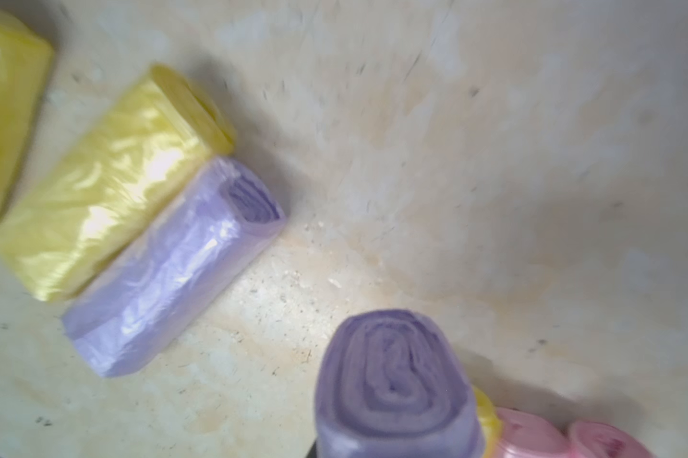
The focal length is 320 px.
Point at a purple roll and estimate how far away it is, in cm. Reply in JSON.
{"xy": [224, 219], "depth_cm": 12.1}
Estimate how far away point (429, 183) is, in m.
0.144
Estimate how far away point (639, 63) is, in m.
0.132
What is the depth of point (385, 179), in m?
0.144
